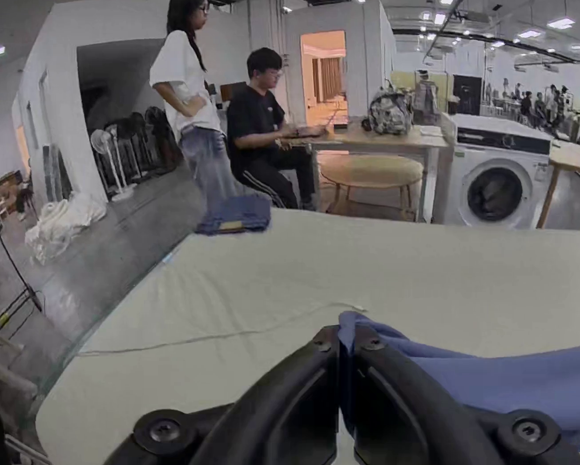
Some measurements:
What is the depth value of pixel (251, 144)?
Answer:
Roughly 146.4 cm.
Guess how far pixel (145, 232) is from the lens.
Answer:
Roughly 258.4 cm.
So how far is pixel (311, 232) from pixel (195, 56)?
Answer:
Roughly 105.0 cm.
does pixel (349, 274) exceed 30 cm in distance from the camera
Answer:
Yes.
